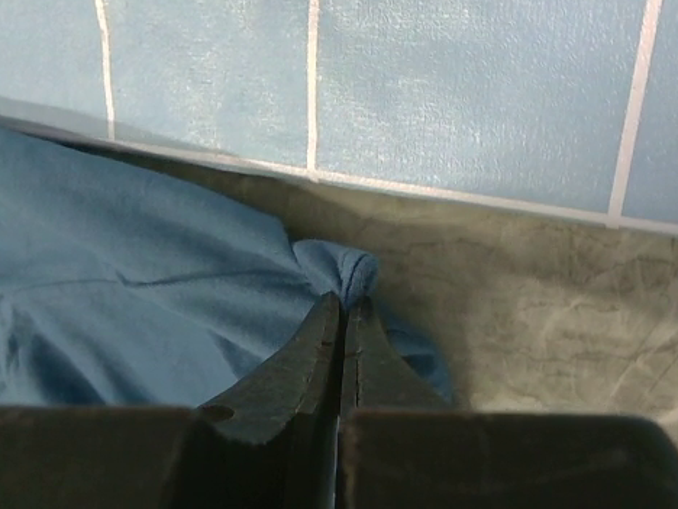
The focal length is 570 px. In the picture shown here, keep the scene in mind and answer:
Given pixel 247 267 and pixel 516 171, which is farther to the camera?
pixel 247 267

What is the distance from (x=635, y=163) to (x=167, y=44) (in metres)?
0.140

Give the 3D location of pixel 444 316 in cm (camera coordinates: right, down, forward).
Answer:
(3.3, 1.9, 17.6)

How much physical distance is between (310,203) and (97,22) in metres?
0.094

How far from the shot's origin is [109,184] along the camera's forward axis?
8.42 inches

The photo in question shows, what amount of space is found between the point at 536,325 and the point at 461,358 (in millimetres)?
28

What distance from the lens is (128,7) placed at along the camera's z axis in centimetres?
18.2

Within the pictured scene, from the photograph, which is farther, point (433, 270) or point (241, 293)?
point (241, 293)

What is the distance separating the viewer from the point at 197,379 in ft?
0.770

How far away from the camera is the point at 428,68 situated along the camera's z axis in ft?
0.465

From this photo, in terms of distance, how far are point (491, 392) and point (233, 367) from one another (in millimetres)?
97

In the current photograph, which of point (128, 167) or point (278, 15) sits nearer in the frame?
point (278, 15)

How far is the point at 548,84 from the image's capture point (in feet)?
0.423

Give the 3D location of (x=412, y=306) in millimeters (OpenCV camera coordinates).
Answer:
(23, 16, 180)

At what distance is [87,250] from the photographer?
0.230m

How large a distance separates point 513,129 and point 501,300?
52 mm

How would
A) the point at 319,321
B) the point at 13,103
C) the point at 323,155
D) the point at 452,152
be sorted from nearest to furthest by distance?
the point at 319,321 < the point at 452,152 < the point at 323,155 < the point at 13,103

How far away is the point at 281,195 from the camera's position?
187 millimetres

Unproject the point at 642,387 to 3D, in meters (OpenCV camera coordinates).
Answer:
(0.084, 0.037, 0.153)

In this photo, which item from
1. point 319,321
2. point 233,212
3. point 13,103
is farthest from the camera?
point 13,103

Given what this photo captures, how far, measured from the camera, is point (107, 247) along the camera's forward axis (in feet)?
0.720

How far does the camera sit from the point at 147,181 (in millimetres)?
205

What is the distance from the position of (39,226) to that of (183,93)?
10.0 cm
